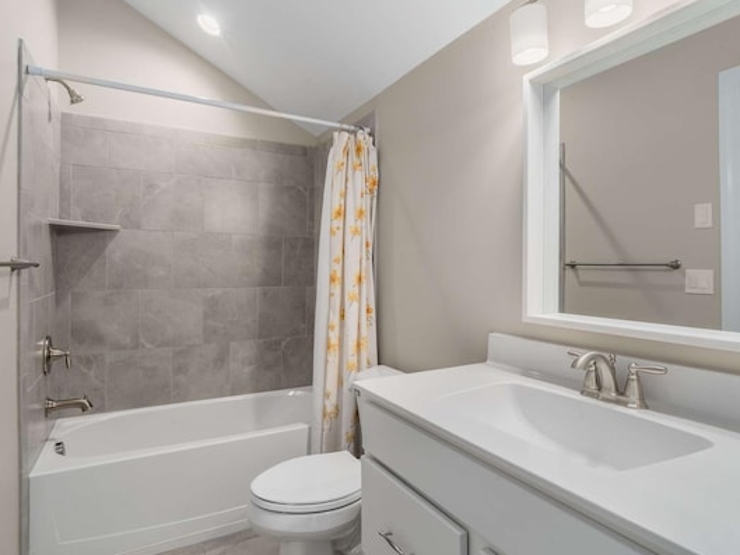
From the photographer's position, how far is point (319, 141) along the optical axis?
285cm

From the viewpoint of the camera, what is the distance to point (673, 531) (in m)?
0.52

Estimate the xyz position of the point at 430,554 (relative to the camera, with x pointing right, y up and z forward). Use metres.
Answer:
(0.13, -0.60, 0.89)

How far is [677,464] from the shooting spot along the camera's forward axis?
0.70 m

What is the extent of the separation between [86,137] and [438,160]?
1.96 metres

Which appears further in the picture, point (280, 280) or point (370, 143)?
point (280, 280)

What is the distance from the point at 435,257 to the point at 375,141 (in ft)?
2.64

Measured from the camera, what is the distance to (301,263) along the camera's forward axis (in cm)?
285

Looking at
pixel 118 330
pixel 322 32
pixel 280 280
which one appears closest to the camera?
pixel 322 32

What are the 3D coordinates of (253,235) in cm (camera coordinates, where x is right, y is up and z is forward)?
(-79, 28, 266)

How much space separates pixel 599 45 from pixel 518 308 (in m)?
0.81

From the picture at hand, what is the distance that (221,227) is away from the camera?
2550 mm

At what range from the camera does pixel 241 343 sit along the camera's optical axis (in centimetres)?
263

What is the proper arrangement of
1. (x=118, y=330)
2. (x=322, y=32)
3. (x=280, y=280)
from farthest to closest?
(x=280, y=280) > (x=118, y=330) > (x=322, y=32)

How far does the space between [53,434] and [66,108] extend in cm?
175

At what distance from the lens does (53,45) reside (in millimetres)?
2010

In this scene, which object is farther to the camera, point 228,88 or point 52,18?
point 228,88

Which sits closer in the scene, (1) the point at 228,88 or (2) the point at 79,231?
(2) the point at 79,231

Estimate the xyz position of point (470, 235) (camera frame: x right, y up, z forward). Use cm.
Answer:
(40, 17, 162)

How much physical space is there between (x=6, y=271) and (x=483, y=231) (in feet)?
5.52

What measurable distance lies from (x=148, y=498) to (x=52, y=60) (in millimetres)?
2238

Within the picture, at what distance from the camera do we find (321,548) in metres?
1.51

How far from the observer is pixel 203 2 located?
202 centimetres
